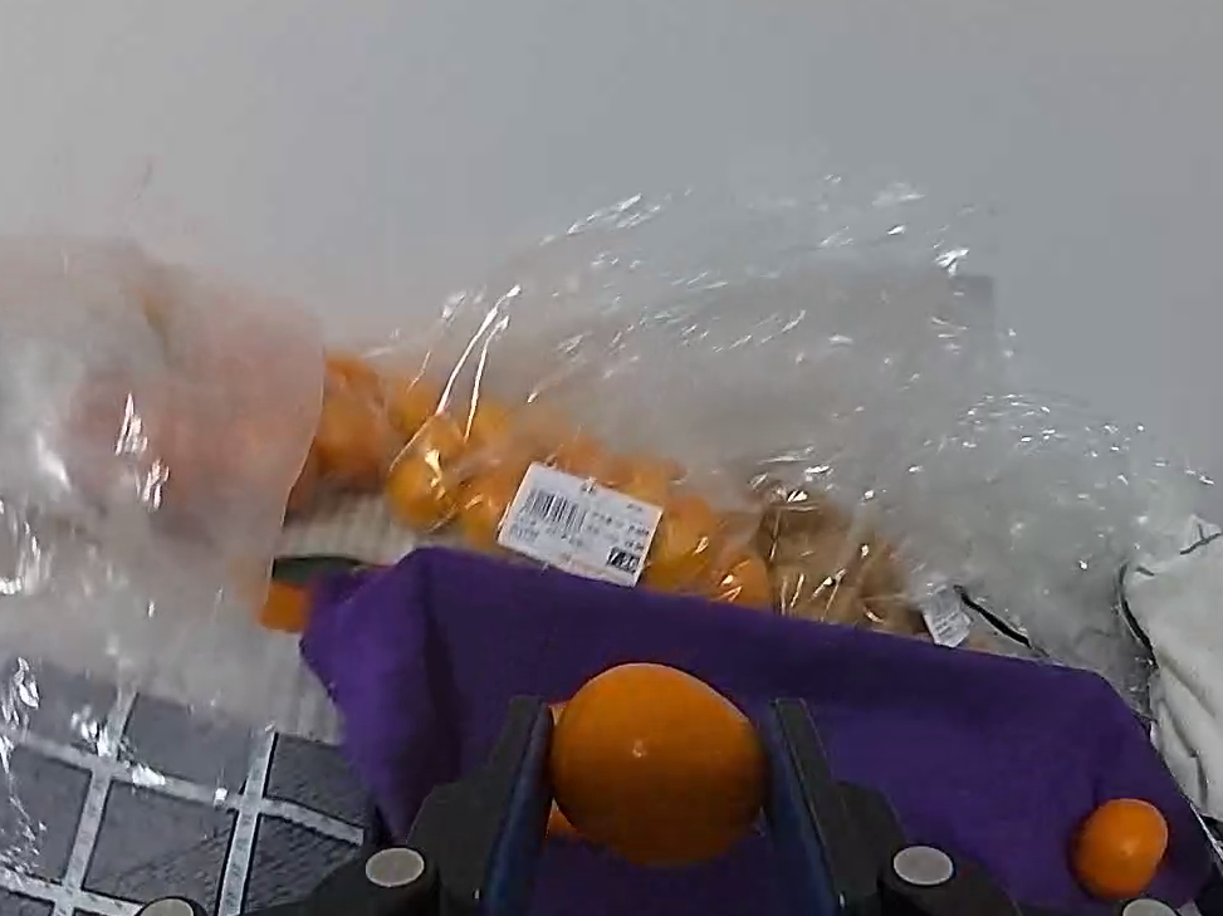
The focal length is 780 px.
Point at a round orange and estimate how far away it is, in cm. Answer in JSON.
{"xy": [656, 765], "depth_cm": 10.6}
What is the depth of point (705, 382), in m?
0.354
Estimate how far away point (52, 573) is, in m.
0.172
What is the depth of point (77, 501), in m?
0.181
